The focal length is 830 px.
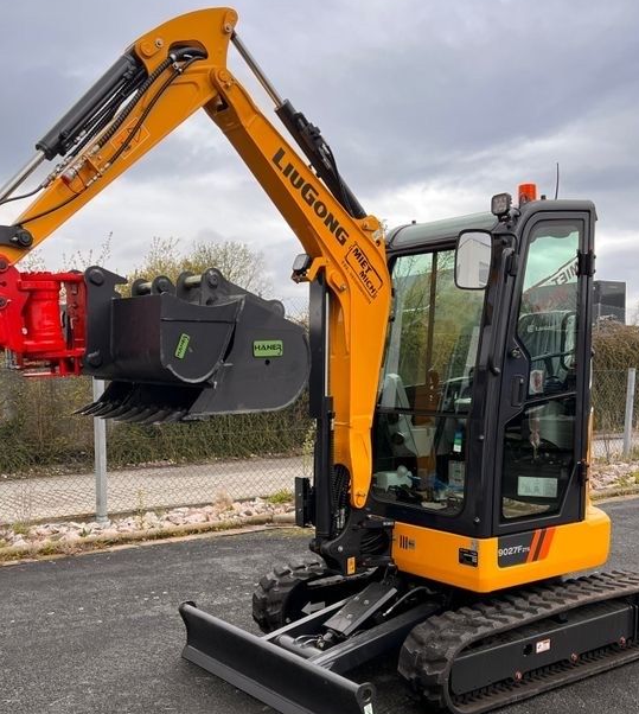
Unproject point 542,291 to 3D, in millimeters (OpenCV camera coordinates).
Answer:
(1221, -360, 4562)

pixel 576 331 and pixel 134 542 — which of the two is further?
pixel 134 542

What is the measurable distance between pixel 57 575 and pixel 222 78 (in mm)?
4471

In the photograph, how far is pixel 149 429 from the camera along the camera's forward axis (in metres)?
12.0

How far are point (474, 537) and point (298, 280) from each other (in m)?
1.64

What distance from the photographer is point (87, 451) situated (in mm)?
11536

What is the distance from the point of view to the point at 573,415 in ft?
15.6

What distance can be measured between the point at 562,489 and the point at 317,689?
6.06 ft

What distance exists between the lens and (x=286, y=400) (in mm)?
3968

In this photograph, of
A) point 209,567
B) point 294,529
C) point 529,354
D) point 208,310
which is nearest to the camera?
point 208,310

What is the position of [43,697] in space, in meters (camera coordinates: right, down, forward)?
(-1.47, 1.81, 4.38)

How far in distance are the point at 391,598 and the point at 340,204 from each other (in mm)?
2209

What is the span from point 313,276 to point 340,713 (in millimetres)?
2122

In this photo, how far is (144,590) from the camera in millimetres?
6349

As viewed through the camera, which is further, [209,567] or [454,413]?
[209,567]

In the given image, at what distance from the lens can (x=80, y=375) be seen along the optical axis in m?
3.72

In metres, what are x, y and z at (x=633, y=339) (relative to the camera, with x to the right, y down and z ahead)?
(7.08, -0.39, 18.79)

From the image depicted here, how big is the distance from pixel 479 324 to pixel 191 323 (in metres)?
1.67

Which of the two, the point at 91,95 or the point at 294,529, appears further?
the point at 294,529

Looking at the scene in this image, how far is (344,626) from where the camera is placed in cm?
442

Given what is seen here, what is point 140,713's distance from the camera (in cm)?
420

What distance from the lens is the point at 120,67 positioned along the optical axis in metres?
3.79

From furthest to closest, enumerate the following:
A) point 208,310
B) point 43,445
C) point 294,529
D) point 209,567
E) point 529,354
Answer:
point 43,445, point 294,529, point 209,567, point 529,354, point 208,310
